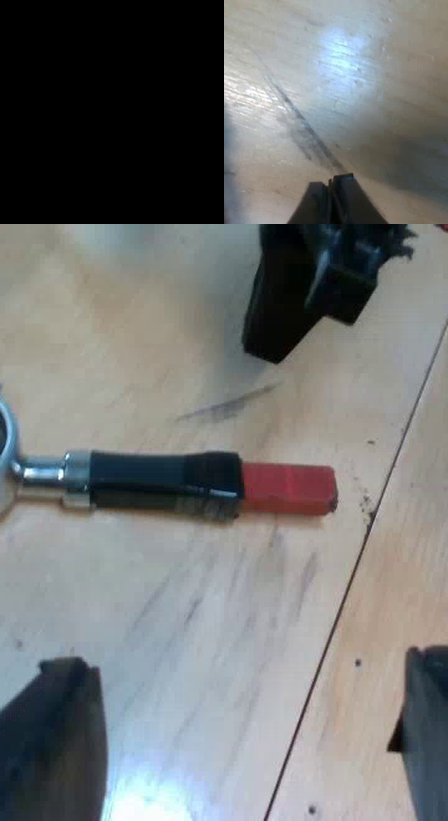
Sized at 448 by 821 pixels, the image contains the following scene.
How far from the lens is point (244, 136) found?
158 millimetres

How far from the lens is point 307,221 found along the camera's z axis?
3.38 inches

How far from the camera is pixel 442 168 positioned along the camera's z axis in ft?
0.472

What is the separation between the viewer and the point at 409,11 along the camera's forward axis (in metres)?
0.134

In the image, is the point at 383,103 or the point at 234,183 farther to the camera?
the point at 234,183

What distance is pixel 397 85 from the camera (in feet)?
0.460

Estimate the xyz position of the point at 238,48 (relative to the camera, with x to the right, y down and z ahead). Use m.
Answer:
(-0.039, -0.025, 0.149)

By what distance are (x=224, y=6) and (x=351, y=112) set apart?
0.213 feet

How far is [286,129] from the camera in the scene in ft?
0.503

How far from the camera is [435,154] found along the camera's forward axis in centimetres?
14.3

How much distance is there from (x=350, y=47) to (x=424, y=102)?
3.4cm

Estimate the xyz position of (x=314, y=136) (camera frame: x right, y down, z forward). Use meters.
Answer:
(-0.009, 0.010, 0.151)

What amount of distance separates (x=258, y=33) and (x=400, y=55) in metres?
0.056

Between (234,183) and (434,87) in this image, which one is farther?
(234,183)

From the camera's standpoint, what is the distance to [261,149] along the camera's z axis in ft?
0.517

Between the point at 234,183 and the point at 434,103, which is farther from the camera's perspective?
the point at 234,183

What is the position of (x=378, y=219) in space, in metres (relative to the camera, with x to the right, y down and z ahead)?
(0.010, 0.025, 0.086)

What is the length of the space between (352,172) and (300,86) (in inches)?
1.62

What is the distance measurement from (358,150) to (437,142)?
1.19 inches

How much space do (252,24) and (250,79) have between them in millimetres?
22

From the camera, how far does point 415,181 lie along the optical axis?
14.7 centimetres
